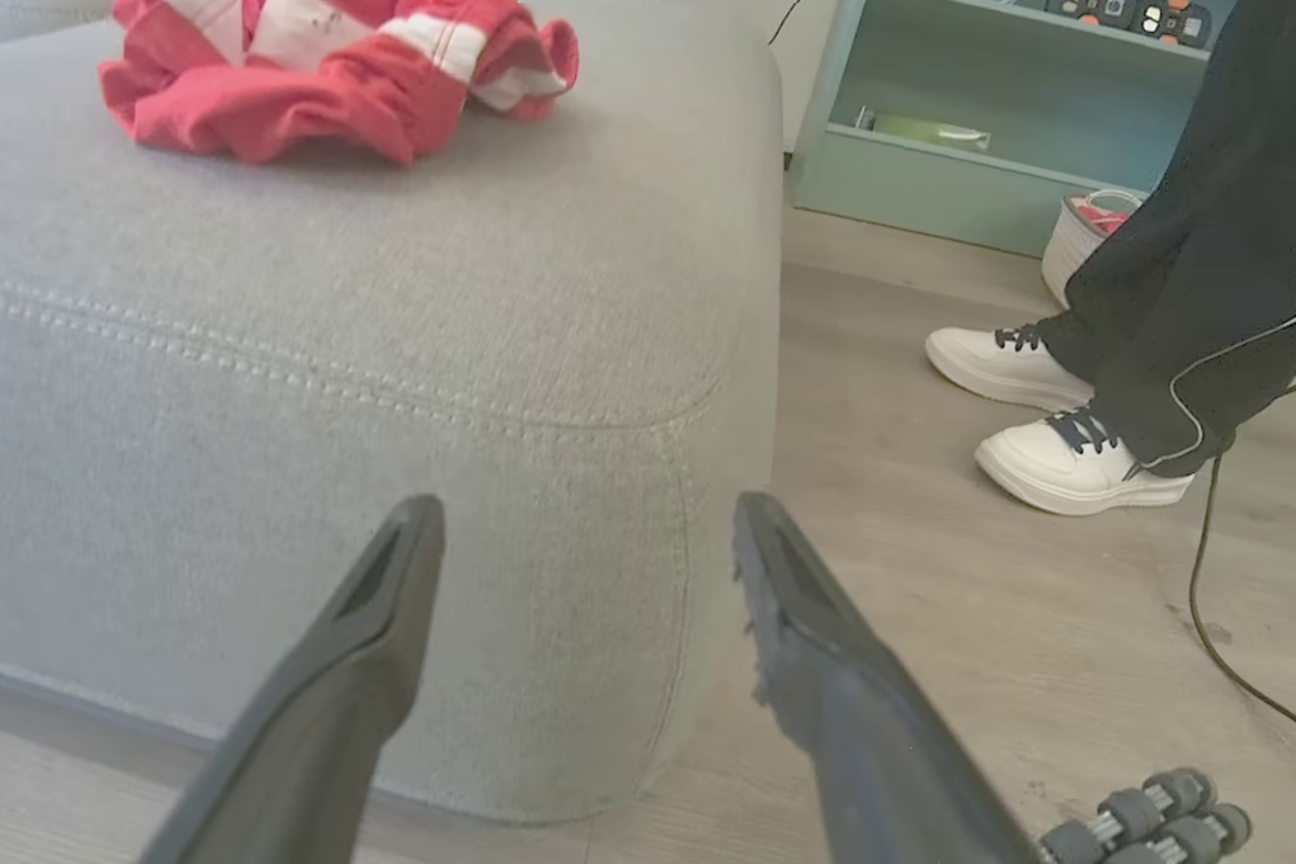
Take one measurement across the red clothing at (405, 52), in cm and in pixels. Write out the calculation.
Actual size ≈ 21.1 cm
Edge pixels: (127, 31), (577, 66)
Apparent size = √((577 − 127)² + (66 − 31)²) = 451 px
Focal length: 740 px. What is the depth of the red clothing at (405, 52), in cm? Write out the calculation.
Depth = focal length × actual size / apparent size = 740 × 21.1 / 451 = 34.6 cm
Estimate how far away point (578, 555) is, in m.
0.27
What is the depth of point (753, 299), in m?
0.37
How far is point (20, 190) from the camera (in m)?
0.29
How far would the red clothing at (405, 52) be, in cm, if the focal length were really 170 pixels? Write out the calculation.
Depth = focal length × actual size / apparent size = 170 × 21.1 / 451 = 8.0 cm
